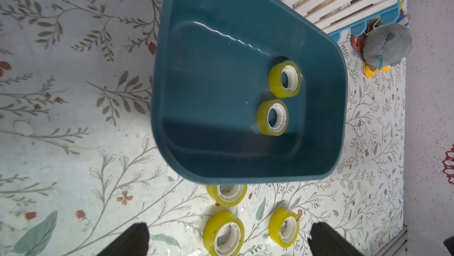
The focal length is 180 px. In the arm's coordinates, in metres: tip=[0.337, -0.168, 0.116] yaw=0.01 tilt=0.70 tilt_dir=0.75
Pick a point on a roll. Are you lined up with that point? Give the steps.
Roll: pixel (222, 245)
Spot straight below the gripper: (176, 178)
Error right in the image ≈ 0.052 m
Error up in the image ≈ -0.084 m
Image right, in the arm's axes = (cos(yaw), sin(yaw)) = (cos(0.01), sin(0.01)) = (1.000, 0.010)
Image up, in the arm's axes = (-sin(yaw), cos(yaw)) = (-0.010, 1.000)
Move = error right * image right + error up * image up = 0.052 * (1.000, 0.010) + (-0.084) * (-0.010, 1.000) = (0.053, -0.083) m
Goal = tip + move = (0.337, -0.168) + (0.053, -0.083) = (0.390, -0.251) m
Distance to move = sqrt(0.053^2 + (-0.083)^2) = 0.098 m
Lined up (within 0.02 m)? 0.098 >= 0.02, so no
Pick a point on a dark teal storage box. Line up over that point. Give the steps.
Dark teal storage box: pixel (231, 31)
Spot straight below the gripper: (176, 178)
Error right in the image ≈ 0.062 m
Error up in the image ≈ 0.157 m
Image right, in the arm's axes = (cos(yaw), sin(yaw)) = (cos(0.01), sin(0.01)) = (1.000, 0.010)
Image up, in the arm's axes = (-sin(yaw), cos(yaw)) = (-0.010, 1.000)
Move = error right * image right + error up * image up = 0.062 * (1.000, 0.010) + 0.157 * (-0.010, 1.000) = (0.060, 0.158) m
Goal = tip + move = (0.337, -0.168) + (0.060, 0.158) = (0.397, -0.010) m
Distance to move = sqrt(0.060^2 + 0.158^2) = 0.169 m
Lined up already (within 0.02 m)? 0.169 >= 0.02, so no
